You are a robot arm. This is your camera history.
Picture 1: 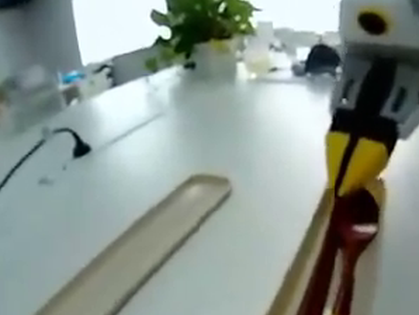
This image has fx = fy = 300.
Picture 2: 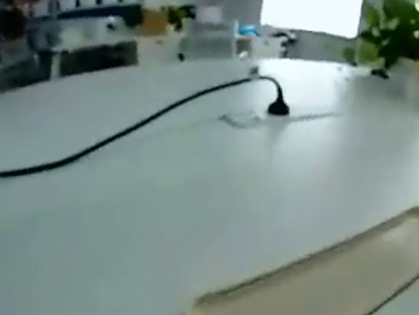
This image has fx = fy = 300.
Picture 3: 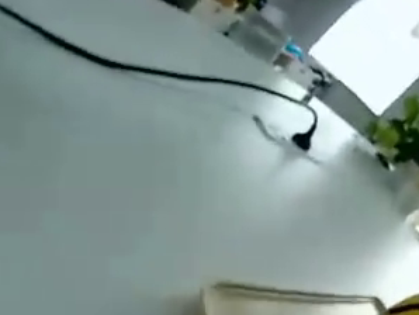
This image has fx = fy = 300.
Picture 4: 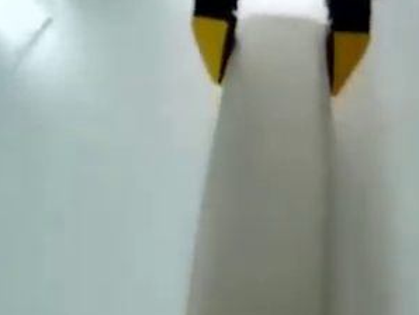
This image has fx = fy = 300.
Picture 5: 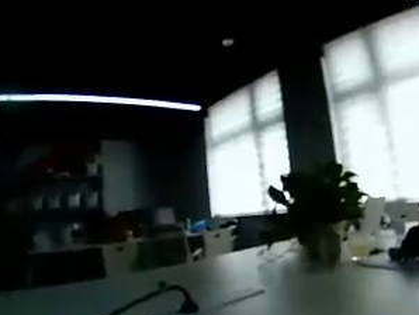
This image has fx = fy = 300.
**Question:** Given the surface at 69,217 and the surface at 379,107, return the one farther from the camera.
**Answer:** the surface at 69,217

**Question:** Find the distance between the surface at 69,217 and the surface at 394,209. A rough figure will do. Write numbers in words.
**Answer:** four hundred forty-nine centimetres

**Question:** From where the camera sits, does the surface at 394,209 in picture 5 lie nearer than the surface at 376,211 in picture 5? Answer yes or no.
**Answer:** no

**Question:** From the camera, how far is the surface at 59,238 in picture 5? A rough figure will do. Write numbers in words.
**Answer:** two hundred seventy-three centimetres

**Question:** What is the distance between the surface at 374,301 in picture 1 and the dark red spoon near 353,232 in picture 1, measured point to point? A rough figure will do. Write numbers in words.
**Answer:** six centimetres

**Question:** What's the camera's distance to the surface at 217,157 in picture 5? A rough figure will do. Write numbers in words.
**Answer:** four hundred forty-nine centimetres

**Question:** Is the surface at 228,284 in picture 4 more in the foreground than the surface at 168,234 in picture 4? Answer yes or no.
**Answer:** yes

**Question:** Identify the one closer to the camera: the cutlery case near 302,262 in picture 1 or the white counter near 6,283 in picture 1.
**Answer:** the cutlery case

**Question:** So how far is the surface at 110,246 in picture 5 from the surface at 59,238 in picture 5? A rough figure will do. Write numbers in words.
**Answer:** sixty-one centimetres

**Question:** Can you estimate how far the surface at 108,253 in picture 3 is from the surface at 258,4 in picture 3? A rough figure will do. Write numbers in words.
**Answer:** three hundred twenty-nine centimetres

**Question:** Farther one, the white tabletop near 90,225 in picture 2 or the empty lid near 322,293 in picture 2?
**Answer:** the white tabletop

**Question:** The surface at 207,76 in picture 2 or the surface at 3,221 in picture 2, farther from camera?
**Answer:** the surface at 207,76 in picture 2

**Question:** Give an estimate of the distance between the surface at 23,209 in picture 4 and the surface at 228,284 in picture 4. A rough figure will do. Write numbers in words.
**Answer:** eighteen centimetres

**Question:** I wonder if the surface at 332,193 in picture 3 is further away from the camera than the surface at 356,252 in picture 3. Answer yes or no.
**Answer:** yes

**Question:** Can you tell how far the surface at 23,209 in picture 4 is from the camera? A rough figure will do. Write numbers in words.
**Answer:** twenty centimetres

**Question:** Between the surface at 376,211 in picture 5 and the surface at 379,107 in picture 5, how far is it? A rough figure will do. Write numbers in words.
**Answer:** one hundred thirty-nine centimetres

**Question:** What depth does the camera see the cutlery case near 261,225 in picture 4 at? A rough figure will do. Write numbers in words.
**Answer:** ten centimetres

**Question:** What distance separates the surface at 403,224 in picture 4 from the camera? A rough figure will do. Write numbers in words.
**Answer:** thirteen centimetres

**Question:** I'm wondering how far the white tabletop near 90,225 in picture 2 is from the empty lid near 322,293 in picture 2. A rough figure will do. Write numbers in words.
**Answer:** seventeen centimetres

